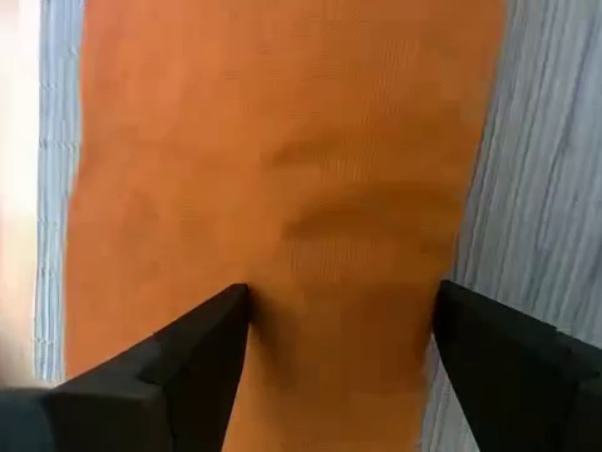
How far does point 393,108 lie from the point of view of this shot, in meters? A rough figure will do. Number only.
0.10
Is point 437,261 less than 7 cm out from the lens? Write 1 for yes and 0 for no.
0
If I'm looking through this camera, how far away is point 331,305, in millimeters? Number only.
108
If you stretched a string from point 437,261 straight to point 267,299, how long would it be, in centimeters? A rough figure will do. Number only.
5
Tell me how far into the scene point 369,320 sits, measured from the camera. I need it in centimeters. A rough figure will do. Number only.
11
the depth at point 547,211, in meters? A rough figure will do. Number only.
0.10
